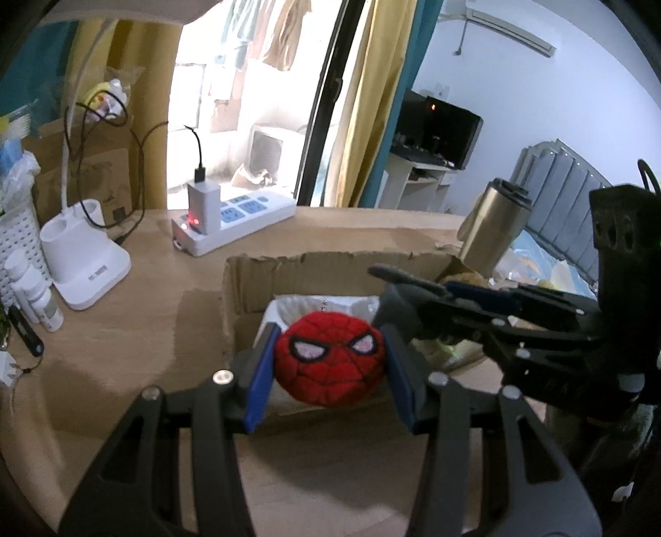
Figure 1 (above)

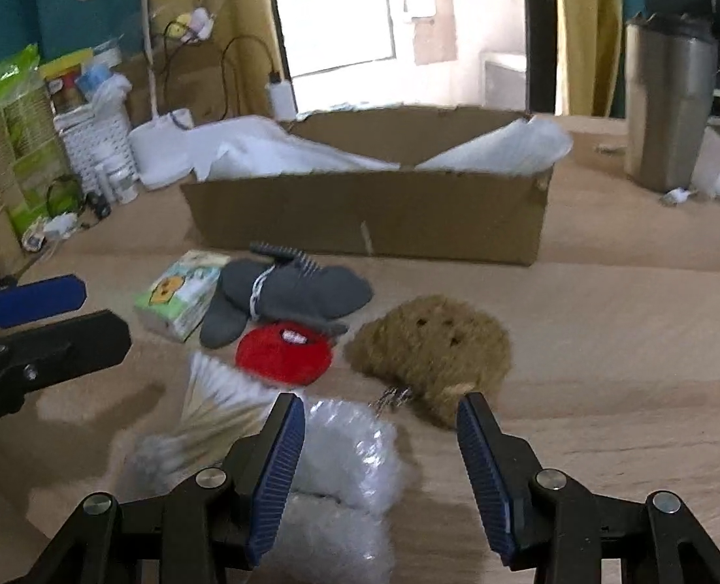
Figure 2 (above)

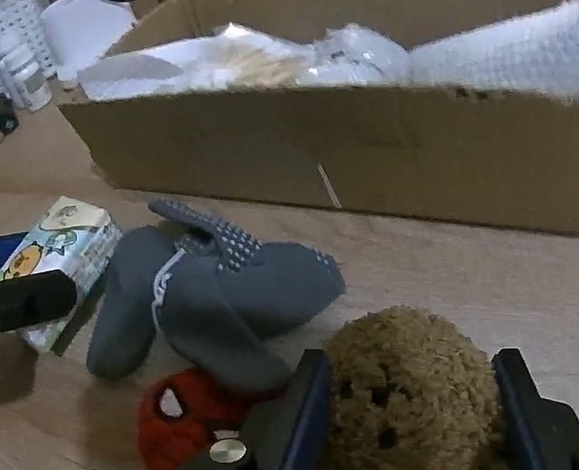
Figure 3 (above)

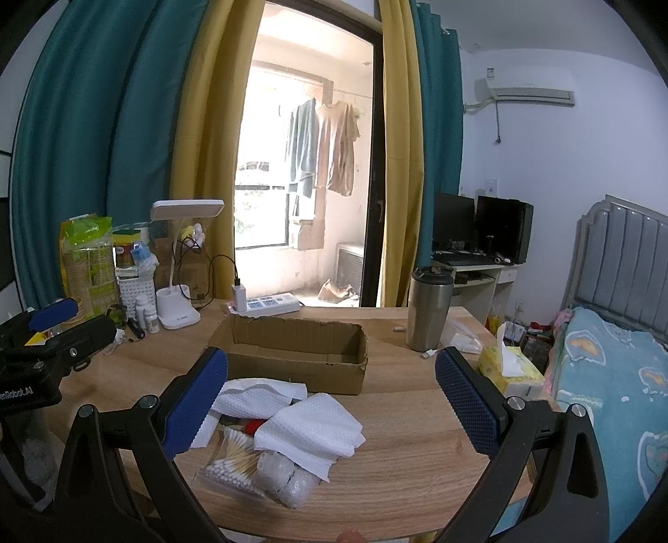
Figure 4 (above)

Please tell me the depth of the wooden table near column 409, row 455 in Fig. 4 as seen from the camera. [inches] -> 10.1 inches
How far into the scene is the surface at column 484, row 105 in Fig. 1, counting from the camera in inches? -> 56.4 inches
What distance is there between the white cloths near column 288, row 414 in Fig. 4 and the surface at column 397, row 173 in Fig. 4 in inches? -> 42.1 inches
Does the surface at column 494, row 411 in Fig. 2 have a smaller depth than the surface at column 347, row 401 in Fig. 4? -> yes
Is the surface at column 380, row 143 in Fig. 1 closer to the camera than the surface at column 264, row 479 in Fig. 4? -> no
